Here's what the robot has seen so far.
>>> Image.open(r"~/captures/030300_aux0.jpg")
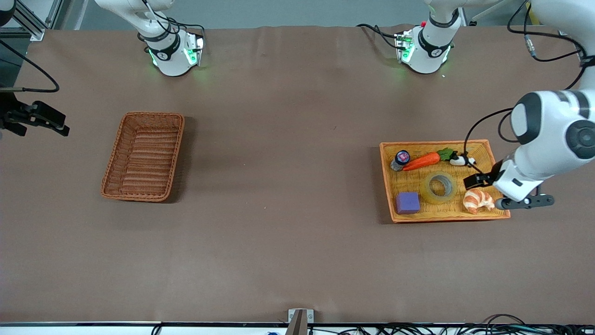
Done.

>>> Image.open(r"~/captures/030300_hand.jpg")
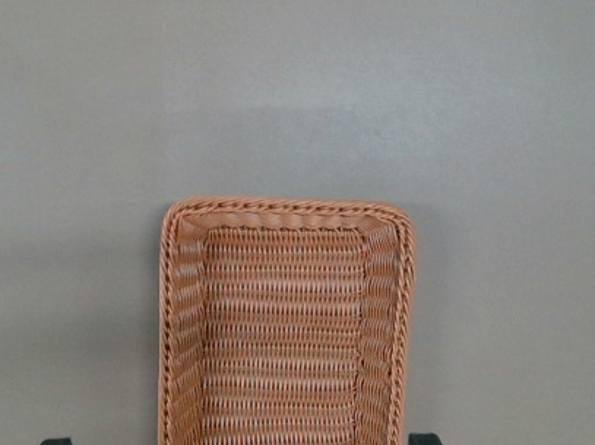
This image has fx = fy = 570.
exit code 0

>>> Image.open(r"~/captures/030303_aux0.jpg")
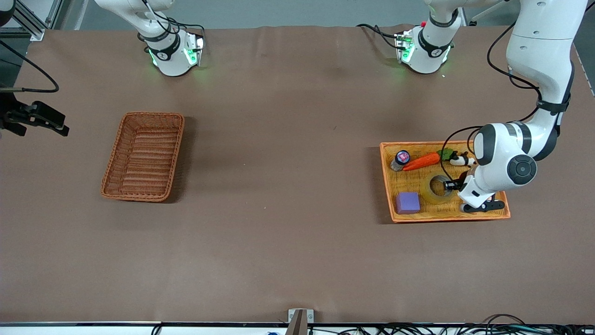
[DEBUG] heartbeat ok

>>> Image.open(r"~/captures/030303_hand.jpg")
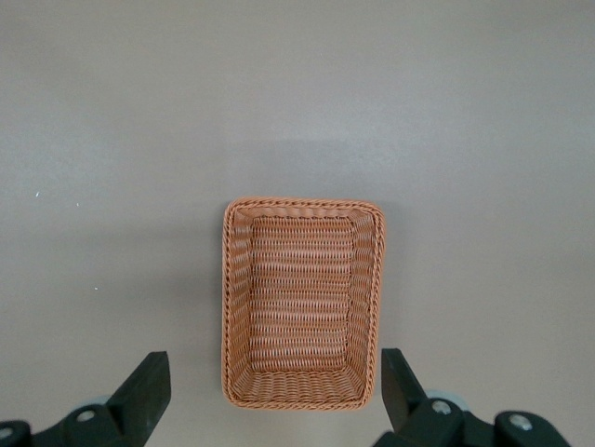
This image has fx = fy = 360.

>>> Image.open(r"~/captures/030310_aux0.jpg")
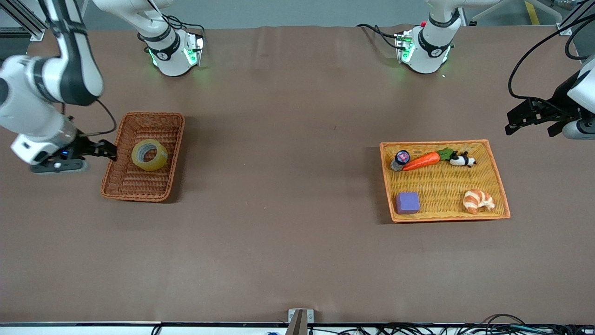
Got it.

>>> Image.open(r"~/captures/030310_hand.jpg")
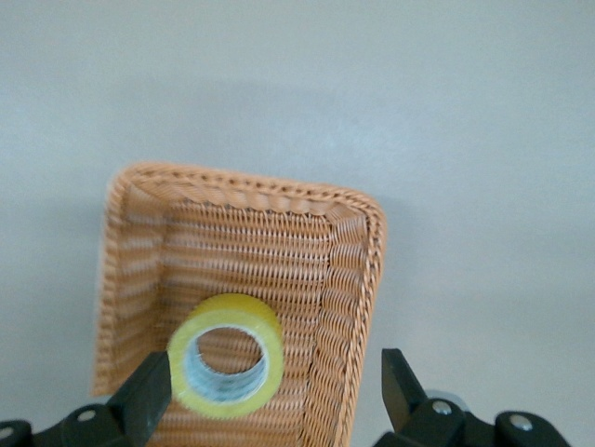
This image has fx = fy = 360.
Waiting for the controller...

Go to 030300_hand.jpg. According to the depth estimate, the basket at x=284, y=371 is 608 mm from the camera.
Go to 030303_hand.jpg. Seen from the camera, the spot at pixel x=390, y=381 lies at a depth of 136 mm.
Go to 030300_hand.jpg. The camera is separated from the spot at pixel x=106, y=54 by 572 mm.
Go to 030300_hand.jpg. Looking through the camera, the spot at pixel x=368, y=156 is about 595 mm away.
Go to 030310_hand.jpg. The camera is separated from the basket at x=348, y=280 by 348 mm.
